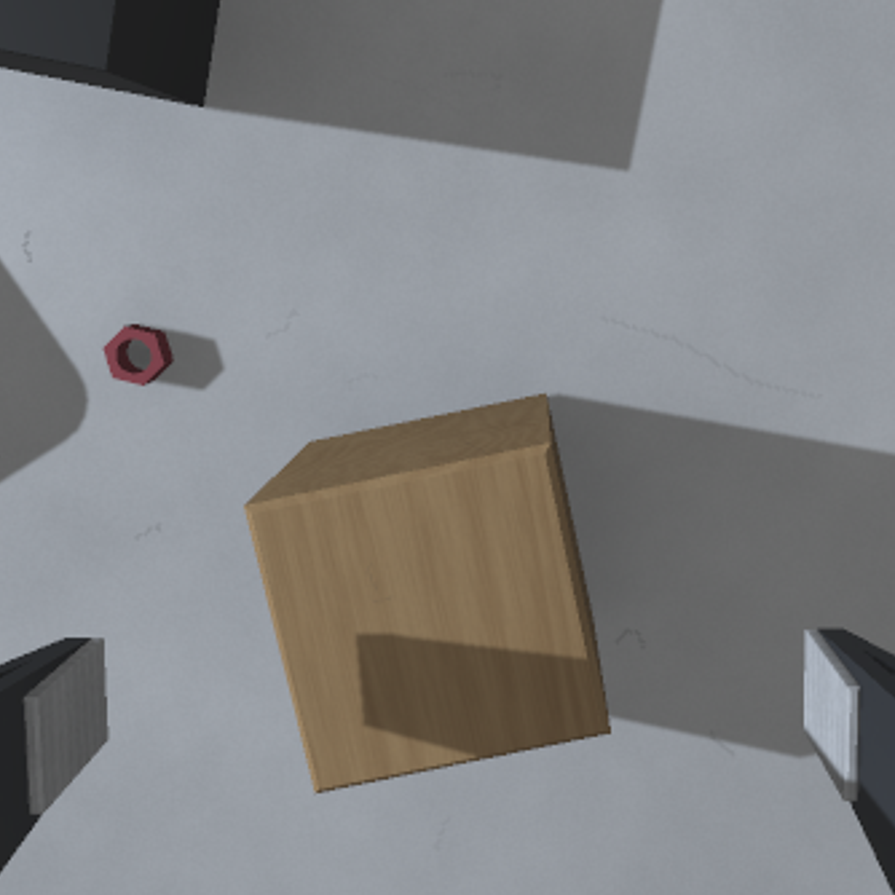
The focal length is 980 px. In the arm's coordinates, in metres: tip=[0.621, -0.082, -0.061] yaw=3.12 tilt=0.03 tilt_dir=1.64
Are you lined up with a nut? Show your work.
Nut: at (121, 360)
Where the gripper would land: (466, 628)
Error right in the image ≈ -0.065 m
Error up in the image ≈ 0.034 m
Image right, in the arm's axes = (cos(yaw), sin(yaw)) = (cos(3.12), sin(3.12)) = (-1.000, 0.022)
Image up, in the arm's axes = (-sin(yaw), cos(yaw)) = (-0.022, -1.000)
Move = error right * image right + error up * image up = -0.065 * (-1.000, 0.022) + 0.034 * (-0.022, -1.000) = (0.064, -0.035) m
Goal = tip + move = (0.621, -0.082) + (0.064, -0.035) = (0.685, -0.117) m
Length of the move = sqrt(0.064^2 + (-0.035)^2) = 0.073 m
Lined up (within 0.02 m)? 0.073 >= 0.02, so no
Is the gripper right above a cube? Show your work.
Cube: at (430, 596)
Where the gripper would land: (466, 628)
Error right in the image ≈ -0.005 m
Error up in the image ≈ 0.005 m
Image right, in the arm's axes = (cos(yaw), sin(yaw)) = (cos(3.12), sin(3.12)) = (-1.000, 0.022)
Image up, in the arm's axes = (-sin(yaw), cos(yaw)) = (-0.022, -1.000)
Move = error right * image right + error up * image up = -0.005 * (-1.000, 0.022) + 0.005 * (-0.022, -1.000) = (0.005, -0.005) m
Goal = tip + move = (0.621, -0.082) + (0.005, -0.005) = (0.626, -0.087) m
Length of the move = sqrt(0.005^2 + (-0.005)^2) = 0.007 m
Lined up (within 0.02 m)? 0.007 < 0.02, so yes
